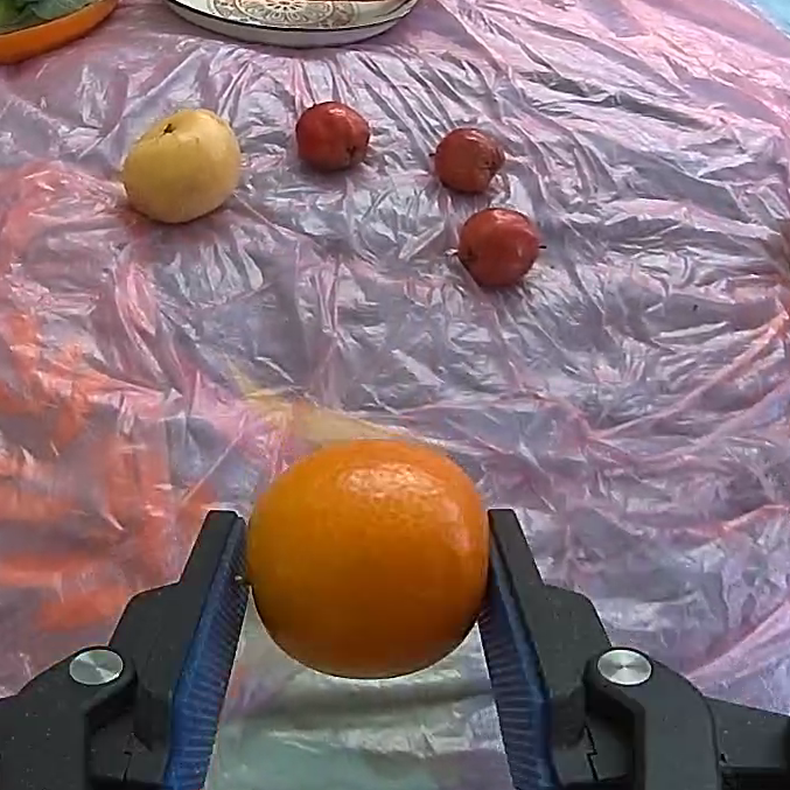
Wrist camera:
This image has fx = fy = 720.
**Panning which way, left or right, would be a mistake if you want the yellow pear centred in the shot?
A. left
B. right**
B

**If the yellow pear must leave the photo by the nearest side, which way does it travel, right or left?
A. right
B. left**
B

